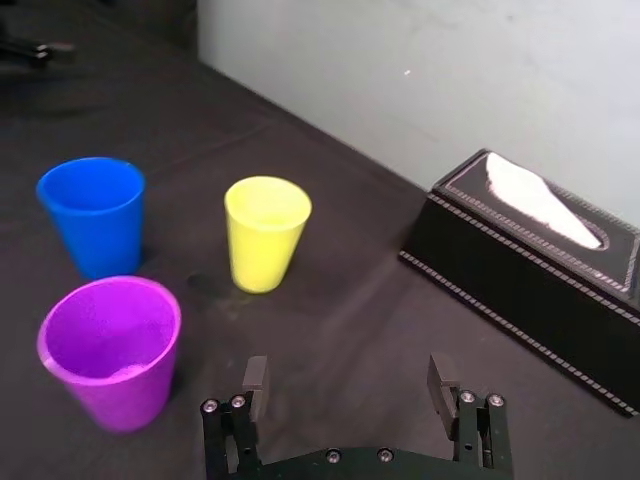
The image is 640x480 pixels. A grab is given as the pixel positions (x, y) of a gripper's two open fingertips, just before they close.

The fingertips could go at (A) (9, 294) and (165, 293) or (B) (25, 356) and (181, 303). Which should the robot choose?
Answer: B

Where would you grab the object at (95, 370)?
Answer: [[25, 383], [199, 330]]

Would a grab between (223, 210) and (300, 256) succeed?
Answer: Yes

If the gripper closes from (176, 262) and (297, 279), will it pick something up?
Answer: No

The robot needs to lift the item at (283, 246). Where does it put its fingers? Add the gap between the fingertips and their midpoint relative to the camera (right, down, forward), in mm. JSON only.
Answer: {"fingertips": [[210, 221], [316, 239]], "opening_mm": 85, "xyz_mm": [-48, -13, 316]}

